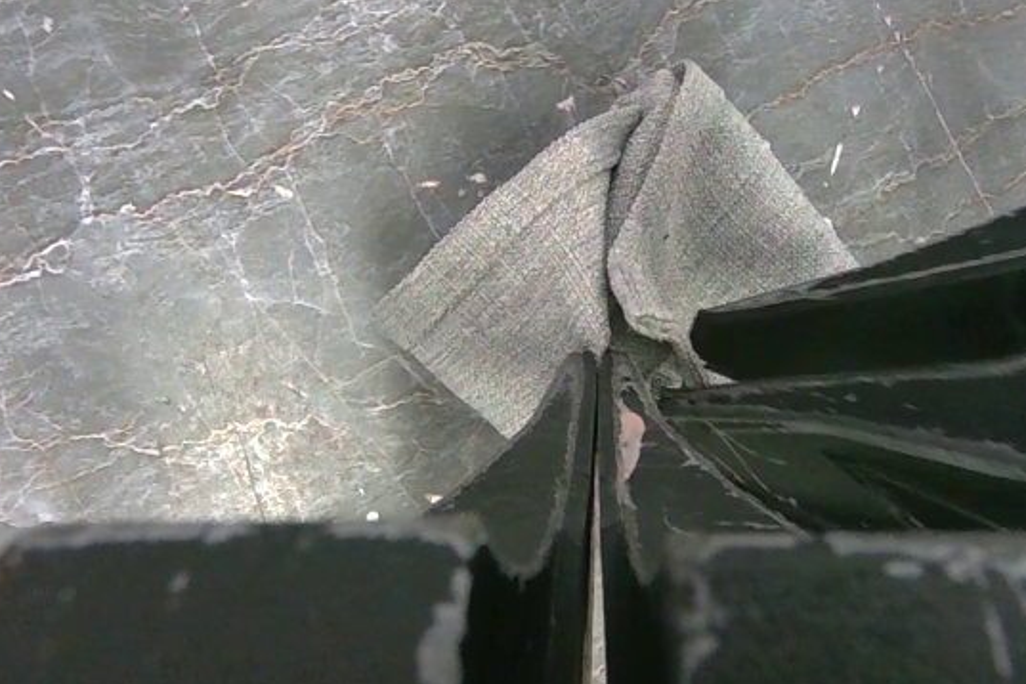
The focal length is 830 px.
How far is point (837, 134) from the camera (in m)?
0.20
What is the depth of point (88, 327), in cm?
16.5
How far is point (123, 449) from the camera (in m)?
0.17
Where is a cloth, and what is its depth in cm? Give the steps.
Pixel: (654, 214)
Edges: (456, 392), (771, 153)
Size in the image = √((771 − 456)² + (392 − 153)²) = 395 px
Physical size ≈ 8.3 cm
Distance = focal length × physical size / size in the image = 830 × 8.3 / 395 = 17.4 cm
